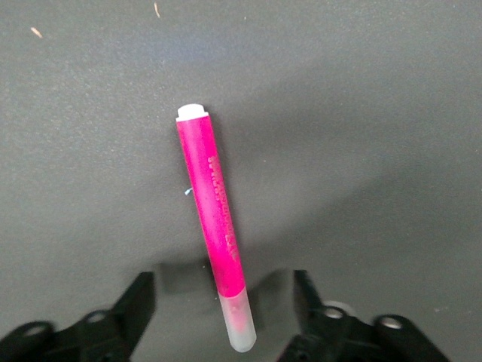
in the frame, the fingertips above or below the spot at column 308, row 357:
Above.
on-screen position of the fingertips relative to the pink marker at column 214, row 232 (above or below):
Below.
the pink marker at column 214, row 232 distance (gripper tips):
4.2 centimetres.
